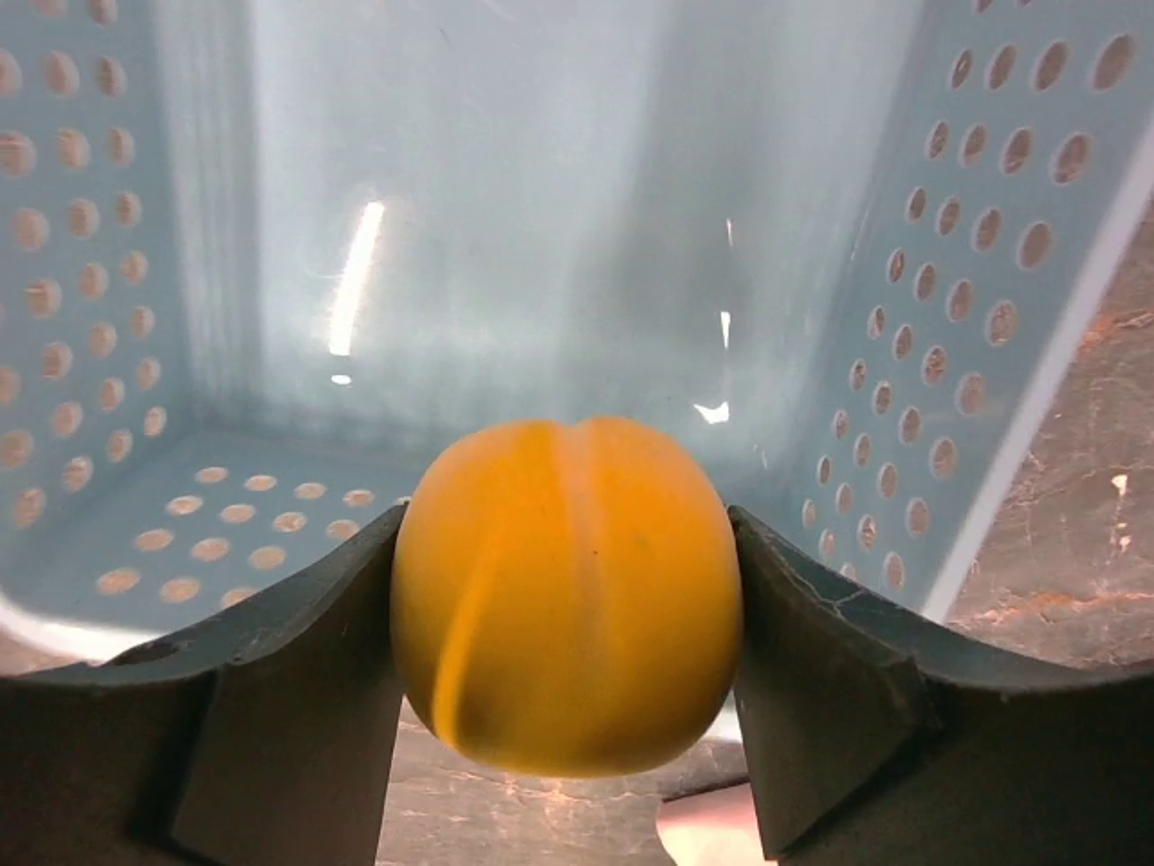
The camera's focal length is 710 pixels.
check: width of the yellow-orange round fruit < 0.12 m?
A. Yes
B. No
A
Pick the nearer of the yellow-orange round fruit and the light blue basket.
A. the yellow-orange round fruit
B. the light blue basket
A
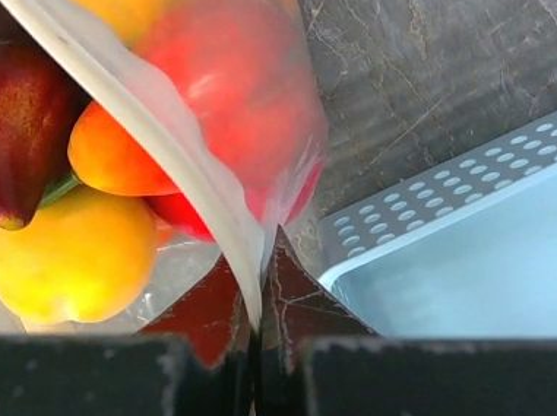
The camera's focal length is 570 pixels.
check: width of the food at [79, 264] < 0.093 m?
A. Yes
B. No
A
